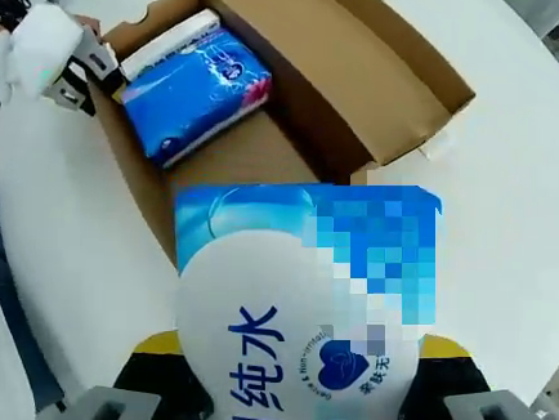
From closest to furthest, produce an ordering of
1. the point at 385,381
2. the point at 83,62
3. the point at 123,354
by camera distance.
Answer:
the point at 385,381 < the point at 83,62 < the point at 123,354

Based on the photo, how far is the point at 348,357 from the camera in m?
0.065

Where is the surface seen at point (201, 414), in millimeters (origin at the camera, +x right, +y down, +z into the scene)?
(-26, 66, 67)

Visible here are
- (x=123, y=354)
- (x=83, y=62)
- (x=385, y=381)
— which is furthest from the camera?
(x=123, y=354)

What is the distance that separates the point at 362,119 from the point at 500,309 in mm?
297

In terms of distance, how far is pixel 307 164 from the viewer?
0.269m

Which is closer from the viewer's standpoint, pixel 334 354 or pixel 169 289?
pixel 334 354

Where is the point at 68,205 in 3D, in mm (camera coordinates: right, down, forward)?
(-268, -6, 269)

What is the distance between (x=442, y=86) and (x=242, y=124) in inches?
8.76

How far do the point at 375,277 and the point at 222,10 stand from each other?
0.285 metres

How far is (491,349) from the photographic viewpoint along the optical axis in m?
0.233

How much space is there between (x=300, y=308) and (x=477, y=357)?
330 millimetres

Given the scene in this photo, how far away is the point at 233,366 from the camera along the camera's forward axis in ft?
0.225

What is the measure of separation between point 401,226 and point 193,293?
0.061 metres

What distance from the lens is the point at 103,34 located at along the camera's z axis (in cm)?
32.1

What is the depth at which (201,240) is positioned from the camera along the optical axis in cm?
7.5

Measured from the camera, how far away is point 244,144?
27.4 cm

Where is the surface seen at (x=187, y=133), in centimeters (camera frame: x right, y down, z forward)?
(-8.3, -6.9, 22.8)

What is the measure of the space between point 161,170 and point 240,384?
0.245 metres

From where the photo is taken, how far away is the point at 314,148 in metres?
0.261

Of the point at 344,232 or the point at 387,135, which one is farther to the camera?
the point at 387,135

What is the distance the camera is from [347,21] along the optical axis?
0.249 meters

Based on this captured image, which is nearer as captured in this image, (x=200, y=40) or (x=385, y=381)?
(x=385, y=381)
